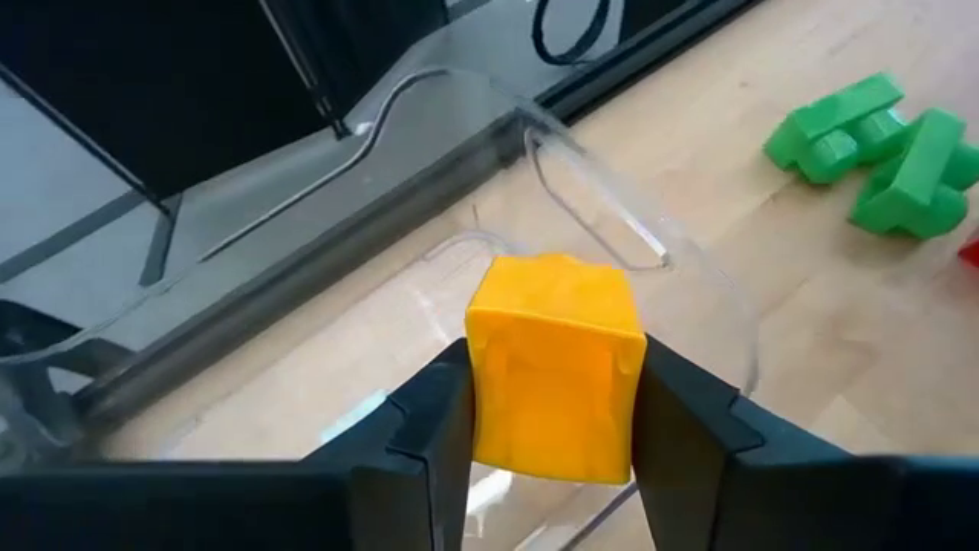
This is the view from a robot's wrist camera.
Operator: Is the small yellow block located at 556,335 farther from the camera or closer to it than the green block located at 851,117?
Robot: closer
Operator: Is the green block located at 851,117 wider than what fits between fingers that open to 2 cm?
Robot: yes
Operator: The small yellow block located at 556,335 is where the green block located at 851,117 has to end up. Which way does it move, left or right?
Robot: left
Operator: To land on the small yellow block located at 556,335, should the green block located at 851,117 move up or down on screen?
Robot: down
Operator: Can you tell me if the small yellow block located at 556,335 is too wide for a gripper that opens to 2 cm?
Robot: yes
